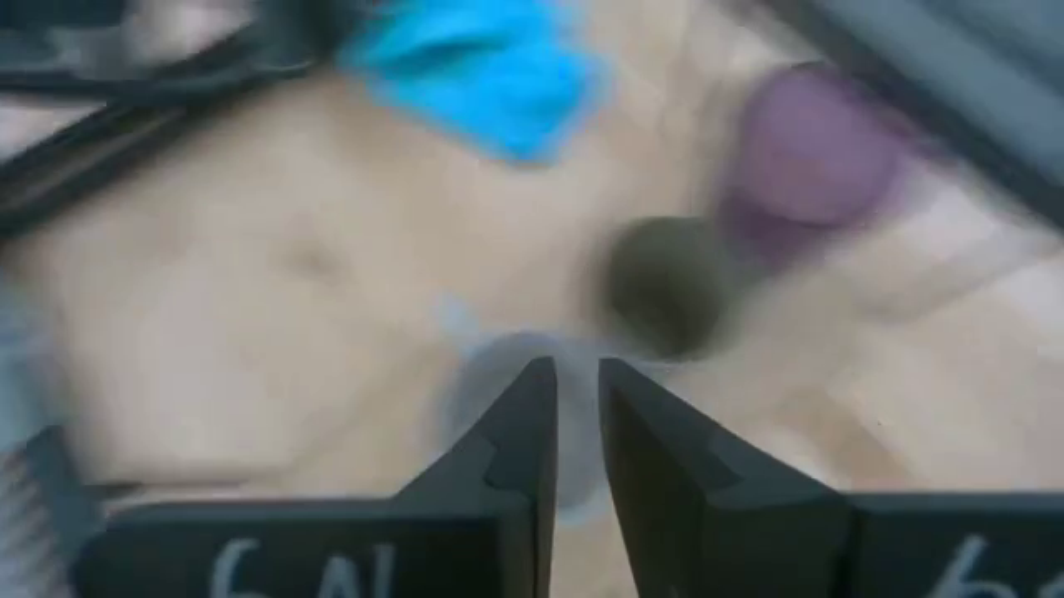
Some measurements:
In this picture, how far from the camera is the purple tumbler? Answer: Somewhere near 248mm.
Can you estimate how wide the purple tumbler actually is? Answer: roughly 69mm
